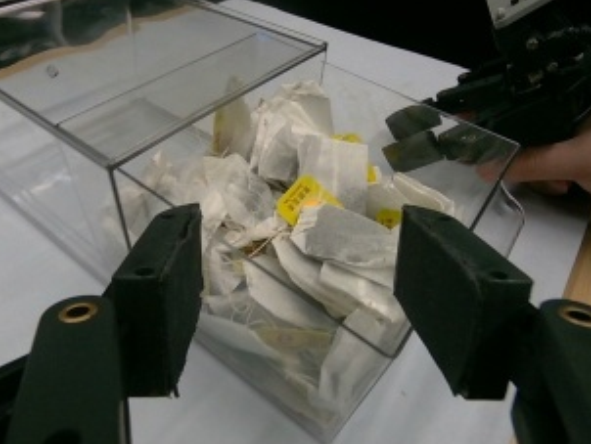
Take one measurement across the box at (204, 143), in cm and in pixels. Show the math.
True span: about 18.4 cm
Endpoints: (104, 280), (289, 30)
Span in the image = sqrt((289 - 104)^2 + (280 - 30)^2) = 311 px
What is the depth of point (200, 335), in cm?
22.9
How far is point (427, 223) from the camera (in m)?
0.09
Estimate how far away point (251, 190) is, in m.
0.22
